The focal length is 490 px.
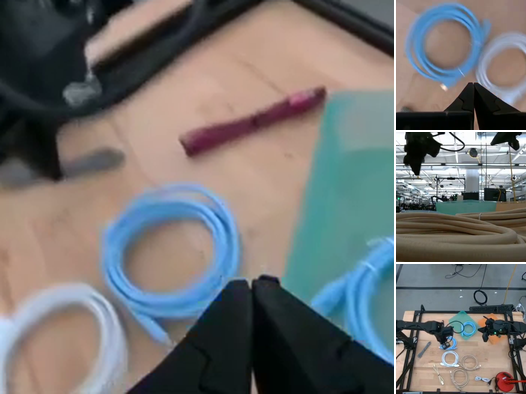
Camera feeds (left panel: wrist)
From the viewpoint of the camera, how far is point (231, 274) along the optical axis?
1.407 feet

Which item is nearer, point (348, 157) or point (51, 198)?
point (348, 157)

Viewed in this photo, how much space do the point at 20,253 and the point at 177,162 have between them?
204 mm

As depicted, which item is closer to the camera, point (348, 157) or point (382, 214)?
point (382, 214)

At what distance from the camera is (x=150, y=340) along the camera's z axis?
424 mm

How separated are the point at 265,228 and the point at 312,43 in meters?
0.273

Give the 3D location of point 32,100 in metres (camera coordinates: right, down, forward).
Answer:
(-0.092, -0.054, 0.274)

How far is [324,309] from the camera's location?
1.244 feet

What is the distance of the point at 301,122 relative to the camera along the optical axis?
0.528 metres

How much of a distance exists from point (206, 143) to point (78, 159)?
164 mm

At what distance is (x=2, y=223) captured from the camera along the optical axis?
1.907 ft

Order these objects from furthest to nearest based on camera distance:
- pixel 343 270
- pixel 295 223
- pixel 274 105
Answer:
pixel 274 105 → pixel 295 223 → pixel 343 270

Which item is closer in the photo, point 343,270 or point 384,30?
point 343,270

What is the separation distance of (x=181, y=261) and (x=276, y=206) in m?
0.106

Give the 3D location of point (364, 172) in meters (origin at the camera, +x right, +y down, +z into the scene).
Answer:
(0.159, -0.023, 0.461)

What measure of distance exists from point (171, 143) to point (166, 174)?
49 mm

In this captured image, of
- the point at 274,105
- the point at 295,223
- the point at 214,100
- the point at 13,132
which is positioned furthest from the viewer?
the point at 214,100

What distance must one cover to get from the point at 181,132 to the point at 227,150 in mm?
70

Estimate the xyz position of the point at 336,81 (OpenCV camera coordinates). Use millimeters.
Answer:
(157, -129, 549)

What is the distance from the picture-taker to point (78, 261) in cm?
50.8

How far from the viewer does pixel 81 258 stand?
50.8 cm

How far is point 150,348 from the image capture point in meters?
0.419

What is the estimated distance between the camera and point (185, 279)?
451 millimetres
